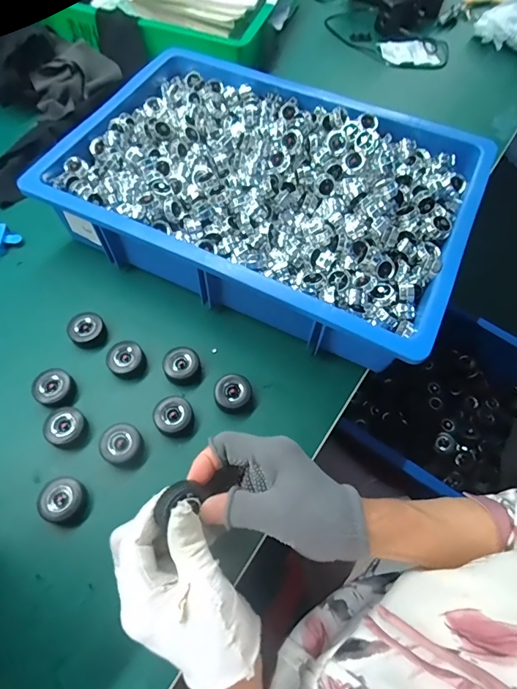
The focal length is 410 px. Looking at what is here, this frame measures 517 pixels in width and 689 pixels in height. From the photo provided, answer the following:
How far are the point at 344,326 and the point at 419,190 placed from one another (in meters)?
0.18

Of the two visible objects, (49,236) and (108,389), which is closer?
(108,389)

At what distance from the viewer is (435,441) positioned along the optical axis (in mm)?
658

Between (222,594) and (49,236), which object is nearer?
(222,594)

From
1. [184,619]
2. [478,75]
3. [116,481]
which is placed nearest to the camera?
[184,619]

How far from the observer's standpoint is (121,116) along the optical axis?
491 millimetres

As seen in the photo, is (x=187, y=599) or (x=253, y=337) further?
(x=253, y=337)

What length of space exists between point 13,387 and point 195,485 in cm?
25.4

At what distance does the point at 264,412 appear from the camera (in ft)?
1.38

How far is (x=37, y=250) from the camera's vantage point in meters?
0.50

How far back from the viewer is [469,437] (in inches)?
27.00

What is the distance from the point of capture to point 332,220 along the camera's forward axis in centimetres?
41.8

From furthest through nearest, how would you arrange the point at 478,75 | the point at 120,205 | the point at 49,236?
the point at 478,75, the point at 49,236, the point at 120,205

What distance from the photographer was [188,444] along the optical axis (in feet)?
1.32

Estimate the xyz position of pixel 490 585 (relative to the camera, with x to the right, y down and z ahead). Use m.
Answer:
(0.162, 0.169, 0.288)

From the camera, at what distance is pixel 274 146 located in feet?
1.50

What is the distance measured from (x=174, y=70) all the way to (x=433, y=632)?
67.1 centimetres

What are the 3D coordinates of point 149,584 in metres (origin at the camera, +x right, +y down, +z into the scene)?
(-0.074, 0.163, 0.279)

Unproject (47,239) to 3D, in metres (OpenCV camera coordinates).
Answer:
(-0.259, -0.129, 0.503)

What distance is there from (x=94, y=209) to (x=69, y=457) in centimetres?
24.6

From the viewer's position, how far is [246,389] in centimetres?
41.3

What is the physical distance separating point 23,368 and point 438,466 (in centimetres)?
59.7

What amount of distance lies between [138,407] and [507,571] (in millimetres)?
341
